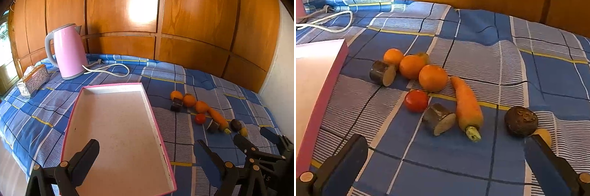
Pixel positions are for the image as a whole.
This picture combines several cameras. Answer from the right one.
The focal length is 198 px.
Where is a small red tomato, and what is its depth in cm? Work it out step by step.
Location: (416, 101)
Edge pixels: (404, 99), (428, 103)
Apparent size = √((428 − 404)² + (103 − 99)²) = 24 px
True size ≈ 3.1 cm
Distance = focal length × true size ÷ apparent size = 198 × 3.1 ÷ 24 = 25.6 cm
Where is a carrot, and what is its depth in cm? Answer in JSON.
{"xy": [466, 107], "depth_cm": 22.7}
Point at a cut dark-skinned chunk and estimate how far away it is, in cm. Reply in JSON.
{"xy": [440, 119], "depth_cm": 21.0}
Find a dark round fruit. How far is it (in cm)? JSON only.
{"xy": [521, 121], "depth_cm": 21.7}
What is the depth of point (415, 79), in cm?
29.3
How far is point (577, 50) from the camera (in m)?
0.368
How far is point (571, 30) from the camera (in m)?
0.467
